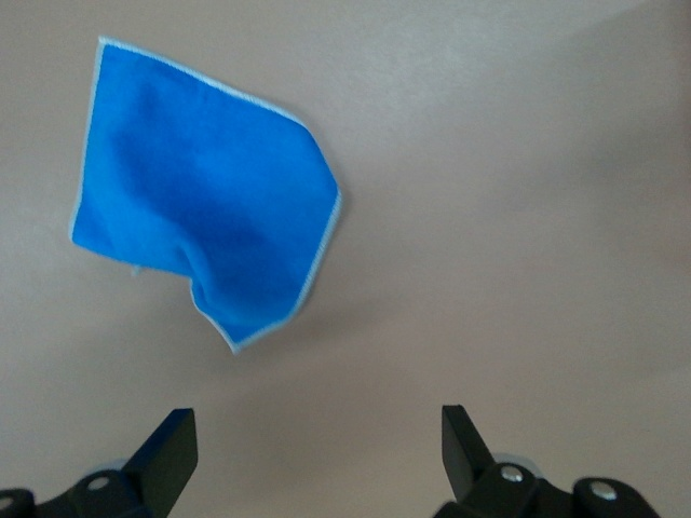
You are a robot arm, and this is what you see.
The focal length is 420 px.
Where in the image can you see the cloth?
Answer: (x=200, y=233)
